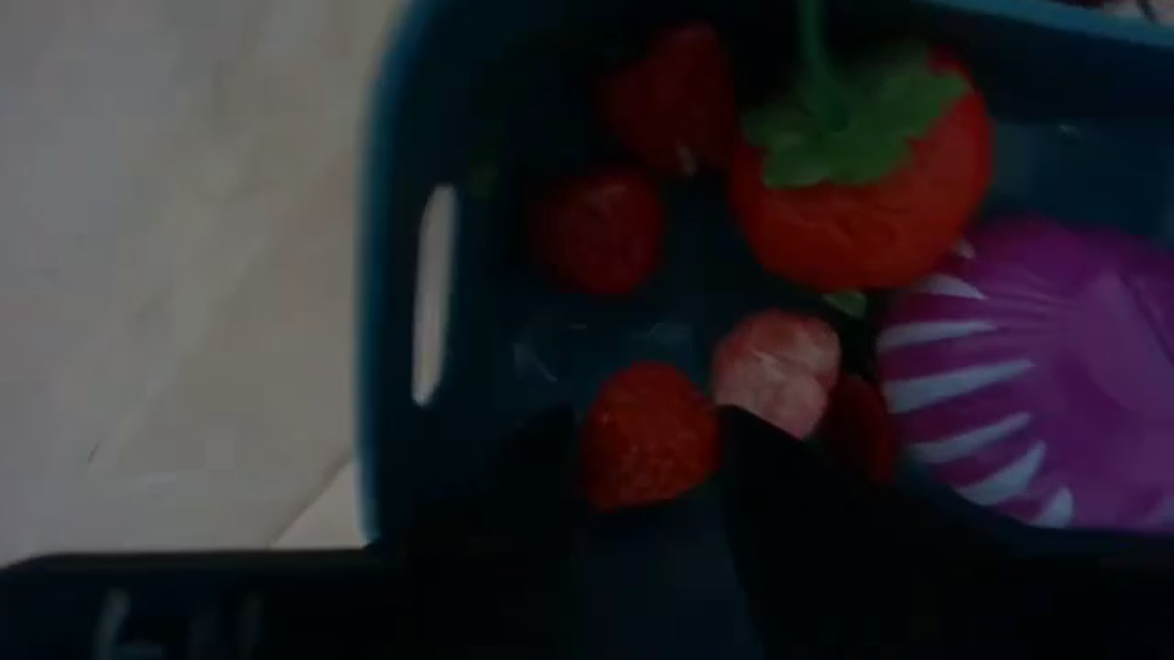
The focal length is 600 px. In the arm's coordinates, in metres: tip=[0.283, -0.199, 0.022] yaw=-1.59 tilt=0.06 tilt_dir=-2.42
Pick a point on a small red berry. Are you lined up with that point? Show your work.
Small red berry: at (646, 431)
Where the gripper would land: (645, 438)
Error right in the image: about -0.001 m
Error up in the image: about 0.007 m
Image right, in the arm's axes = (cos(yaw), sin(yaw)) = (cos(-1.59), sin(-1.59)) = (-0.019, -1.000)
Image up, in the arm's axes = (-sin(yaw), cos(yaw)) = (1.000, -0.019)
Move = error right * image right + error up * image up = -0.001 * (-0.019, -1.000) + 0.007 * (1.000, -0.019) = (0.007, 0.001) m
Goal = tip + move = (0.283, -0.199) + (0.007, 0.001) = (0.290, -0.198) m
Length of the move = sqrt(0.007^2 + 0.001^2) = 0.007 m
Lined up (within 0.02 m)? 0.007 < 0.02, so yes
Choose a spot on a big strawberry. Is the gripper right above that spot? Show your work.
Big strawberry: at (853, 156)
Where the gripper would land: (645, 438)
Error right in the image: about 0.025 m
Error up in the image: about 0.051 m
Image right, in the arm's axes = (cos(yaw), sin(yaw)) = (cos(-1.59), sin(-1.59)) = (-0.019, -1.000)
Image up, in the arm's axes = (-sin(yaw), cos(yaw)) = (1.000, -0.019)
Move = error right * image right + error up * image up = 0.025 * (-0.019, -1.000) + 0.051 * (1.000, -0.019) = (0.051, -0.026) m
Goal = tip + move = (0.283, -0.199) + (0.051, -0.026) = (0.334, -0.225) m
Length of the move = sqrt(0.051^2 + (-0.026)^2) = 0.057 m
Lined up (within 0.02 m)? 0.057 >= 0.02, so no
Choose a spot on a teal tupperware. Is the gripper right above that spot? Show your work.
Teal tupperware: at (413, 275)
Where the gripper would land: (645, 438)
Error right in the image: about -0.034 m
Error up in the image: about 0.037 m
Image right, in the arm's axes = (cos(yaw), sin(yaw)) = (cos(-1.59), sin(-1.59)) = (-0.019, -1.000)
Image up, in the arm's axes = (-sin(yaw), cos(yaw)) = (1.000, -0.019)
Move = error right * image right + error up * image up = -0.034 * (-0.019, -1.000) + 0.037 * (1.000, -0.019) = (0.038, 0.033) m
Goal = tip + move = (0.283, -0.199) + (0.038, 0.033) = (0.321, -0.166) m
Length of the move = sqrt(0.038^2 + 0.033^2) = 0.050 m
Lined up (within 0.02 m)? 0.050 >= 0.02, so no
